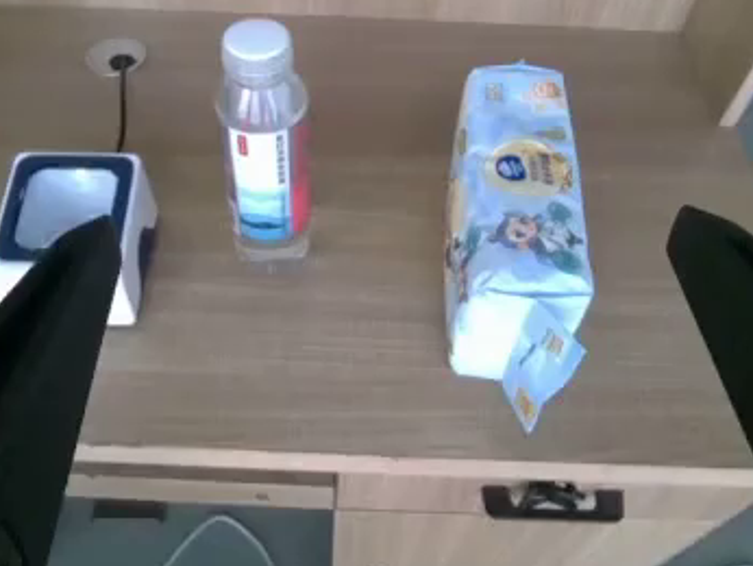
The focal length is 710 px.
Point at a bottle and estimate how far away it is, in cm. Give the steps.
Position in the image: (257, 142)
Edge pixels: (226, 140), (308, 138)
Apparent size = √((308 − 226)² + (140 − 138)²) = 82 px
Real size ≈ 5.2 cm
Depth = focal length × real size ÷ apparent size = 710 × 5.2 ÷ 82 = 45.0 cm
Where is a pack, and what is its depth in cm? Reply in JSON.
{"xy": [516, 210], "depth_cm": 48.3}
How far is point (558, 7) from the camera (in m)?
0.739
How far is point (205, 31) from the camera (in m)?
0.751
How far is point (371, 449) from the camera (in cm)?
49.3
